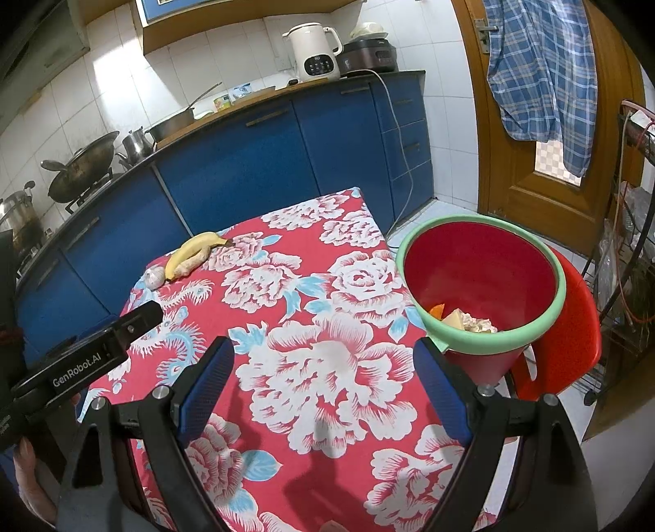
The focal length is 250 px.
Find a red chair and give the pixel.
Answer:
(573, 347)

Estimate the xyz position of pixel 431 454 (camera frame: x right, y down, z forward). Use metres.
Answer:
(0.081, 0.141, 0.142)

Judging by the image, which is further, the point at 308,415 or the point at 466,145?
the point at 466,145

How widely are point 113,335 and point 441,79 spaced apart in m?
1.41

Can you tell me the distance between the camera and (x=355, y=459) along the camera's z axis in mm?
156

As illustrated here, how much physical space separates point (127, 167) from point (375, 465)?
125.6 cm

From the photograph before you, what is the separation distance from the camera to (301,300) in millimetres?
306

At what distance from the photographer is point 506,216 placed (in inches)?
41.57

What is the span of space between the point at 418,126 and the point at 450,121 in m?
0.17

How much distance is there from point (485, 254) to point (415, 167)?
965mm

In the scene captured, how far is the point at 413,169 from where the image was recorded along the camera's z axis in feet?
3.83

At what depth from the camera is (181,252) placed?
458 mm

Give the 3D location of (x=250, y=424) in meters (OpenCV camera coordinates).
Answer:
(-0.071, 0.145, 0.199)

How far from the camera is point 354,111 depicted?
82.7cm

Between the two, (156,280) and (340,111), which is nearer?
(156,280)

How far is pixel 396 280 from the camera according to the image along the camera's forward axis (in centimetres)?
28.8

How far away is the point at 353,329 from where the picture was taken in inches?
10.05
